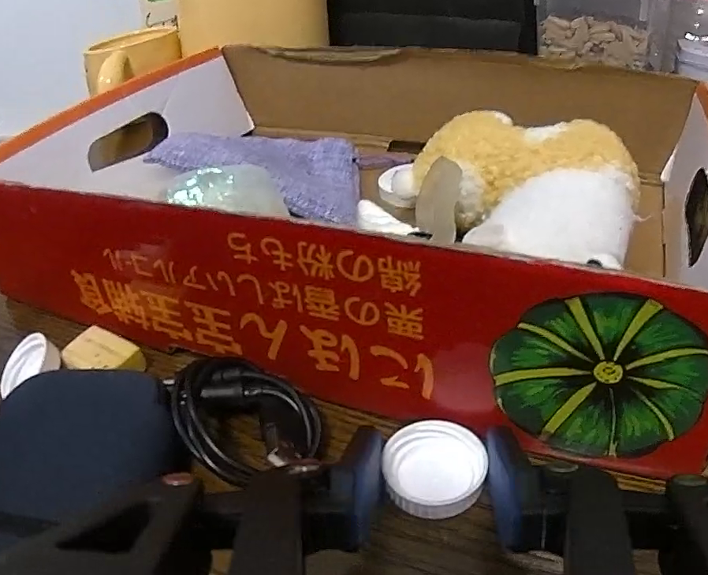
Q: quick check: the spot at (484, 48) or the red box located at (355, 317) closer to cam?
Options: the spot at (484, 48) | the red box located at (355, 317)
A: the red box located at (355, 317)
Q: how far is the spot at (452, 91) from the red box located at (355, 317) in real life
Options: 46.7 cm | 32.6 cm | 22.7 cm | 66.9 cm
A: 22.7 cm
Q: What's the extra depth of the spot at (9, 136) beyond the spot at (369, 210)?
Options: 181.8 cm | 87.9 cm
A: 87.9 cm
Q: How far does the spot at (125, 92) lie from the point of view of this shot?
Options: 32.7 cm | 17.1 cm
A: 32.7 cm
